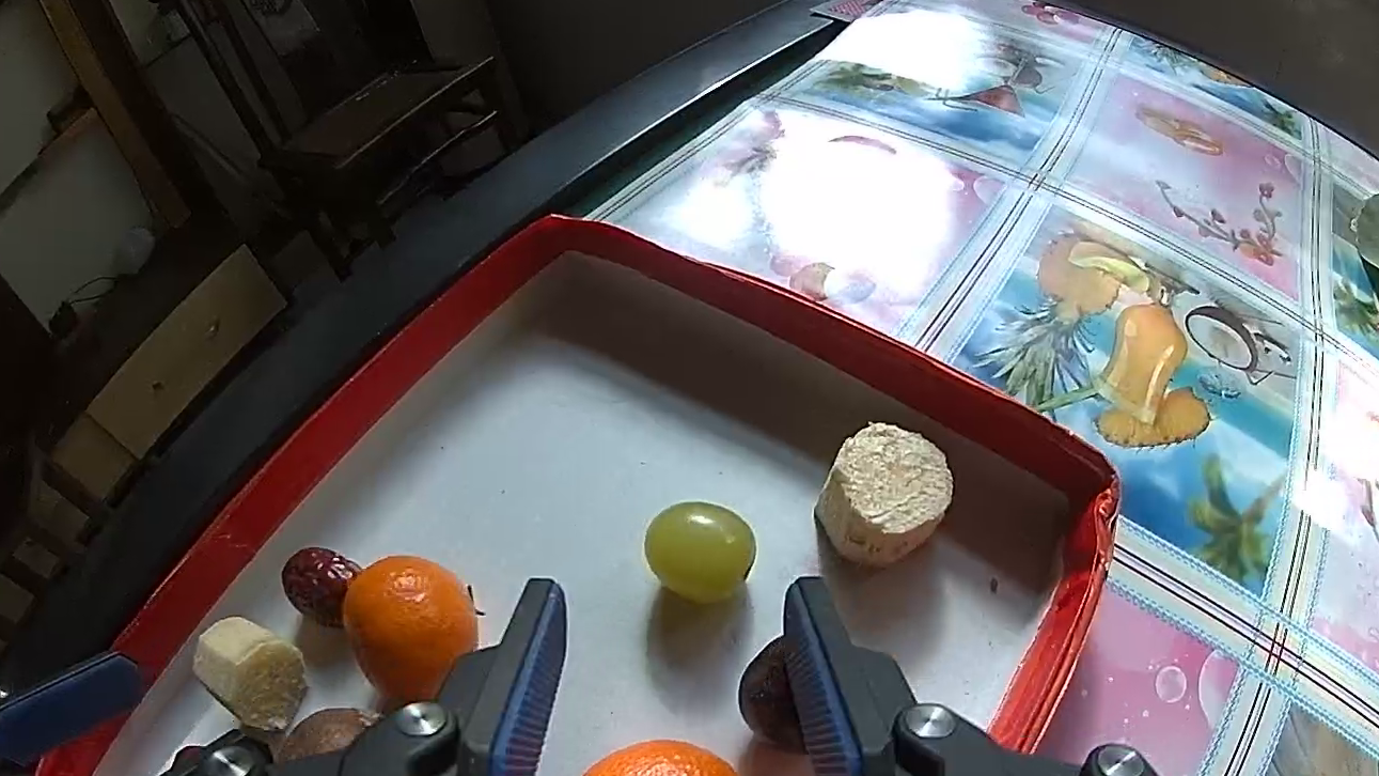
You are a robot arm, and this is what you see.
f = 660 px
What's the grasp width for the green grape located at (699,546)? around 1.0 in
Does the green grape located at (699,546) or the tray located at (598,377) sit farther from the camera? the tray
